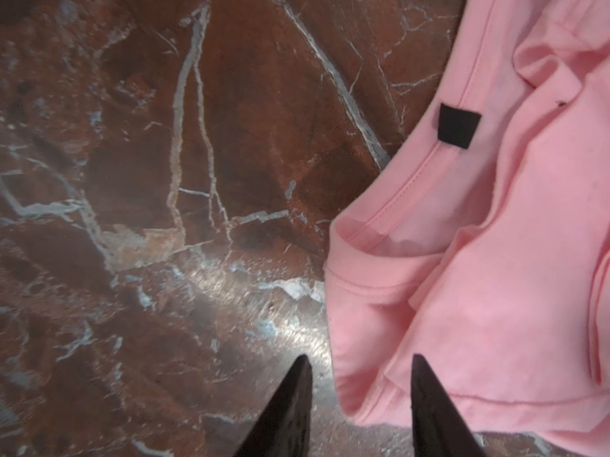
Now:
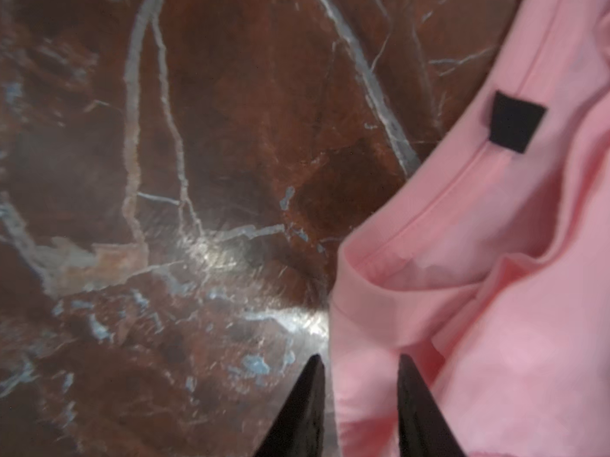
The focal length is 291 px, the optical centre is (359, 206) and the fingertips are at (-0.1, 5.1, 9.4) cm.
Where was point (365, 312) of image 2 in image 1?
[354, 275]
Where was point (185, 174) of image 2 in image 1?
[214, 173]
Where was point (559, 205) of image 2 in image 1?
[494, 184]
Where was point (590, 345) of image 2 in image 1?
[535, 299]
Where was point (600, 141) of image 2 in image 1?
[523, 137]
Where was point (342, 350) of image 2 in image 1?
[336, 309]
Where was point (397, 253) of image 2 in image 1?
[376, 230]
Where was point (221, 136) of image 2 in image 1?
[241, 144]
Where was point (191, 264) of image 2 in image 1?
[217, 243]
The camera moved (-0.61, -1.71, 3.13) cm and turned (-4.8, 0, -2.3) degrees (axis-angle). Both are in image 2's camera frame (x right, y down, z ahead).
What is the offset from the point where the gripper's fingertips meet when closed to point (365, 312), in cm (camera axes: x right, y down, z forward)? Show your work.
Same point in image 1: (354, 275)
Lens distortion: small
Without the rotation = (354, 275) rotated by (4.8, 0, 2.3) degrees = (352, 249)
Shift in y = 249 − 312 = -63 px
Pixels from centre = 249 − 206 = 43 px
Depth = (focal length × move down − pixels from centre × move ahead) / shift = (291 × (-1.71) − 43 × 3.13) / (-63) = (-497.61 − 134.59) / (-63) = -632.2 / (-63) = 10.0 cm
Right of the camera ≈ 0.2 cm
Down from the camera ≈ 3.4 cm
Offset = (right, down, depth) − fingertips = (0.2, 3.4, 10.0) − (-0.1, 5.1, 9.4) = (0.3, -1.7, 0.6) cm
Between the fingers? maybe
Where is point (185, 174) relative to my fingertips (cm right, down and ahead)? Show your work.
Same point in image 1: (214, 173)
Lens distortion: small
Without the rotation = (214, 173) rotated by (4.8, 0, 2.3) degrees = (214, 142)
Shift in y = 142 − 174 = -32 px
Pixels from centre = 142 − 206 = -64 px
Depth = (focal length × move down − pixels from centre × move ahead) / shift = (291 × (-1.71) − (-64) × 3.13) / (-32) = (-497.61 − (-200.32)) / (-32) = -297.29 / (-32) = 9.3 cm
Right of the camera = (x − centre x) × depth / focal length = (185 − 359) × 9.3 / 291 = -5.6 cm
Down from the camera = (y − centre y) × depth / focal length = (174 − 206) × 9.3 / 291 = -1.0 cm
Offset = (right, down, depth) − fingertips = (-5.6, -1.0, 9.3) − (-0.1, 5.1, 9.4) = (-5.5, -6.1, -0.1) cm
Between the fingers? no
